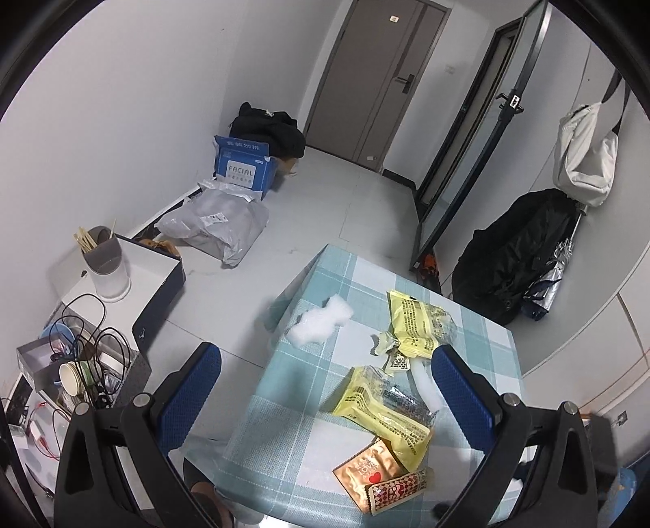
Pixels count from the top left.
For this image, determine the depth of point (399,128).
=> 1939mm
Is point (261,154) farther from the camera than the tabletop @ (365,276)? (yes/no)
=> yes
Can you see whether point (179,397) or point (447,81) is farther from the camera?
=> point (447,81)
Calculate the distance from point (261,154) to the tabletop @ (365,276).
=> 910mm
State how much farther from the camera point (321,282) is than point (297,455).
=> 164mm
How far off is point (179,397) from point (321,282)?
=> 287mm
